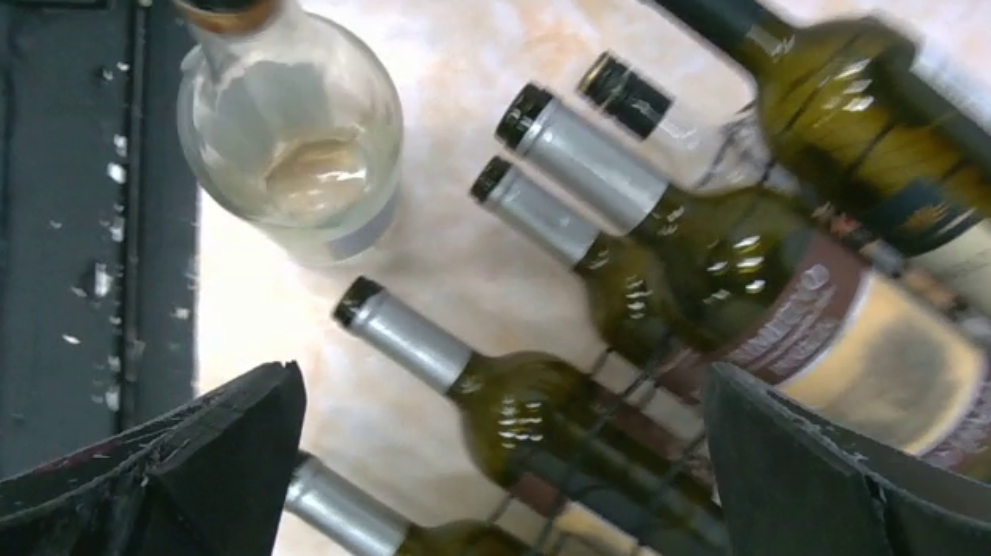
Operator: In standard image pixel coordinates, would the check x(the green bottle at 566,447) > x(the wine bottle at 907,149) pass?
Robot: No.
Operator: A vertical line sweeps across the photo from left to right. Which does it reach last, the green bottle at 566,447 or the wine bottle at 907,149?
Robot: The wine bottle.
